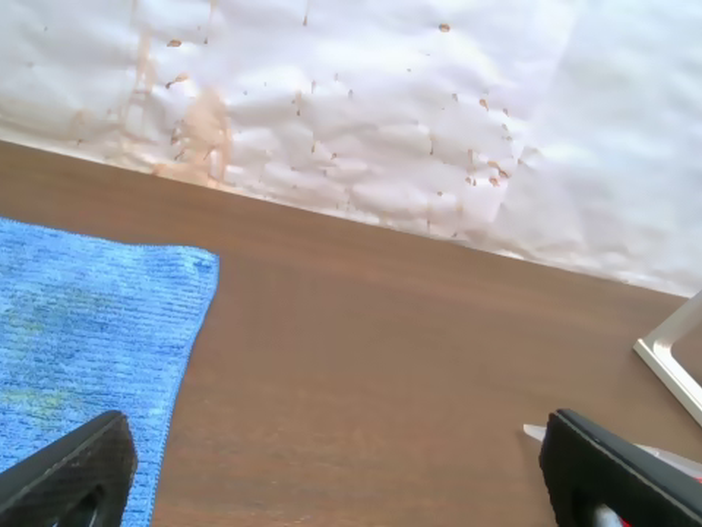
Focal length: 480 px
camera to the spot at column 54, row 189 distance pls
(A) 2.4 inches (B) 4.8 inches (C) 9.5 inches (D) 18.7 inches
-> (D)
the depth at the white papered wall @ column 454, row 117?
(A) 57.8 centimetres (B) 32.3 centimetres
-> (A)
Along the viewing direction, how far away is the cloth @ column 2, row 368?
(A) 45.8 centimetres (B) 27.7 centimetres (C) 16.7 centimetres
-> (B)
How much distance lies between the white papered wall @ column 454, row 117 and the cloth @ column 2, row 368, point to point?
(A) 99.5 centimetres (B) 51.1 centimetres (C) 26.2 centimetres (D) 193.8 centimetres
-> (B)
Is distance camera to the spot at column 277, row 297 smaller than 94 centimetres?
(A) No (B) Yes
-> (B)
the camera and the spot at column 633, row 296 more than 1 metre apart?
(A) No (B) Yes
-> (A)
